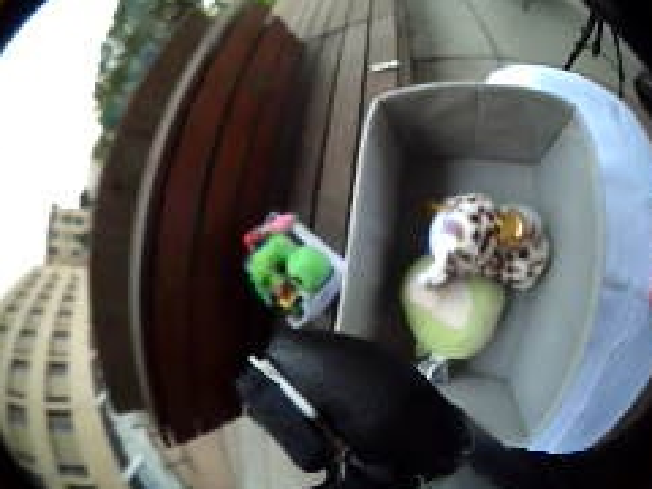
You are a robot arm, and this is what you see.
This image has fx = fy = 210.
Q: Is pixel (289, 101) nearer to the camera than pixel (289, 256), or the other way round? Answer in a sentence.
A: In this photo, of pixel (289, 256) and pixel (289, 101), the one closer to the camera is pixel (289, 256).
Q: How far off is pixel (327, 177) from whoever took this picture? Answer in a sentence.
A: The camera sees pixel (327, 177) at a depth of 0.813 meters.
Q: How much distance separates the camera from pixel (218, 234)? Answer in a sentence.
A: The depth at pixel (218, 234) is 0.793 meters.
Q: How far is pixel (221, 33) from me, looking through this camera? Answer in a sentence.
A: Pixel (221, 33) sits 0.593 meters from the camera.
